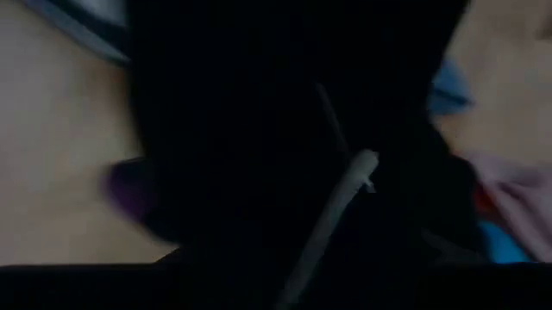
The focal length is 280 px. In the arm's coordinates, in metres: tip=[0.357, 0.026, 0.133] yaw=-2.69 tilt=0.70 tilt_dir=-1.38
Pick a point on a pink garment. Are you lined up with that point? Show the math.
Pink garment: pixel (503, 180)
Going straight down, the gripper lands at: (257, 231)
Error right in the image ≈ 0.239 m
Error up in the image ≈ 0.049 m
Image right, in the arm's axes = (cos(yaw), sin(yaw)) = (cos(-2.69), sin(-2.69)) = (-0.900, -0.436)
Image up, in the arm's axes = (-sin(yaw), cos(yaw)) = (0.436, -0.900)
Move = error right · image right + error up · image up = 0.239 · (-0.900, -0.436) + 0.049 · (0.436, -0.900) = (-0.194, -0.148) m
Goal = tip + move = (0.357, 0.026) + (-0.194, -0.148) = (0.163, -0.122) m
Length of the move = √((-0.194)² + (-0.148)²) = 0.244 m
Lined up (within 0.02 m)? 0.244 ≥ 0.02, so no
